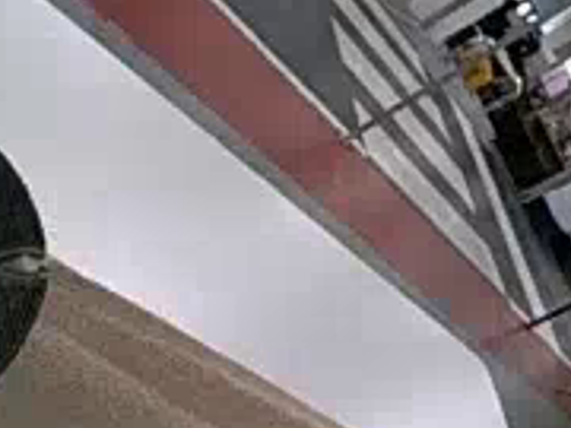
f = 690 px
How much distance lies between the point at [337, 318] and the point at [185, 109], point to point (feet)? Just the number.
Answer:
6.2
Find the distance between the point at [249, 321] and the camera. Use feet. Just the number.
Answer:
2.1
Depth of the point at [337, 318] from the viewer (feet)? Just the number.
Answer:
2.6
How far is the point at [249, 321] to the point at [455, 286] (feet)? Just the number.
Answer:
13.4
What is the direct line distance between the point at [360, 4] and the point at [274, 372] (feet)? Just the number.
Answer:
20.7
